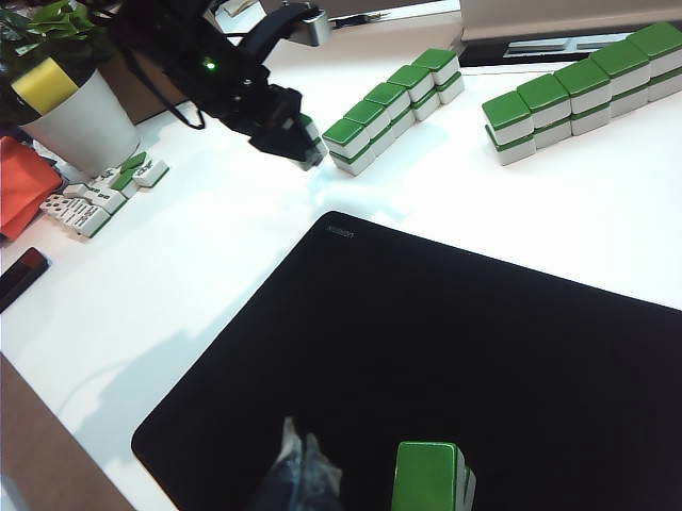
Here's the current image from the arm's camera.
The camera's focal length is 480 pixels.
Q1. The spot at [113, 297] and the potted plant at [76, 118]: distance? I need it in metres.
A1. 0.349 metres.

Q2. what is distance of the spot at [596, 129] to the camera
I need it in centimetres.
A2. 43.2 centimetres.

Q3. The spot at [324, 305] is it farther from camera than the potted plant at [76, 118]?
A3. Nope.

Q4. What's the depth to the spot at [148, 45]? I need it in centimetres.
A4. 36.4 centimetres.

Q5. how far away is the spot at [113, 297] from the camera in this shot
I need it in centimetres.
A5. 58.3 centimetres.

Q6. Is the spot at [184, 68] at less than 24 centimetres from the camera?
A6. Nope.

